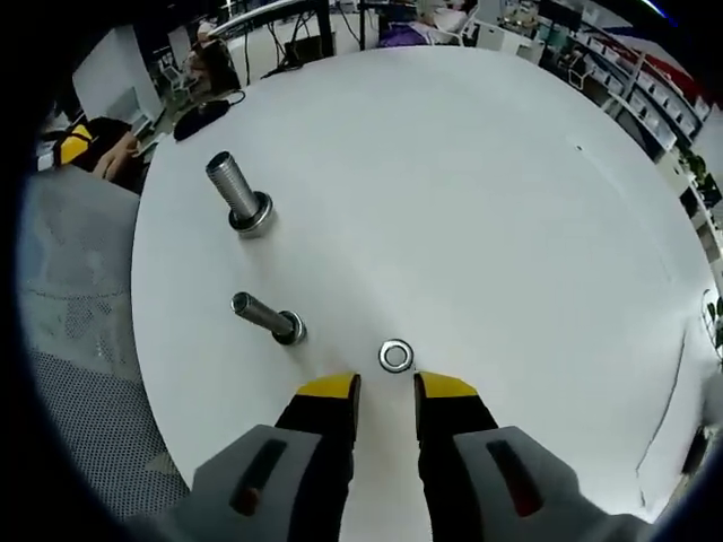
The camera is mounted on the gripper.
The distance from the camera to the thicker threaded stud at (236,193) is 0.129m.
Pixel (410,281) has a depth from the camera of 0.146m.
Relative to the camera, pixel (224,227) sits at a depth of 0.170m.
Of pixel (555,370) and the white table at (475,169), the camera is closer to pixel (555,370).
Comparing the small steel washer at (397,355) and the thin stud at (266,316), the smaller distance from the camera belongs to the thin stud.
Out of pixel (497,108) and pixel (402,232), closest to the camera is pixel (402,232).
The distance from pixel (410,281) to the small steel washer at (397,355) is 0.046m.
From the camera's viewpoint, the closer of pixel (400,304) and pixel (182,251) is pixel (400,304).
